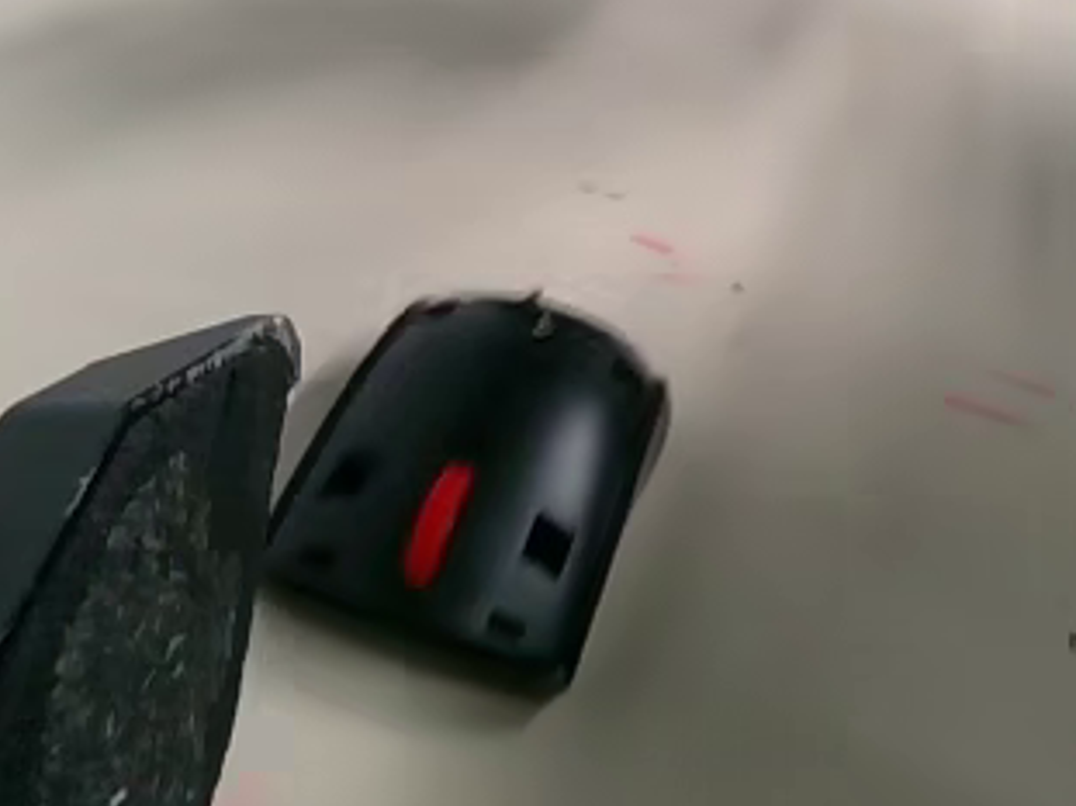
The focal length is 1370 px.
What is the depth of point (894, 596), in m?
0.268
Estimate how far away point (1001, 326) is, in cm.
36.3
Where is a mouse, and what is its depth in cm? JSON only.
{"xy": [454, 510], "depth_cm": 23.1}
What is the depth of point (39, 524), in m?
0.066
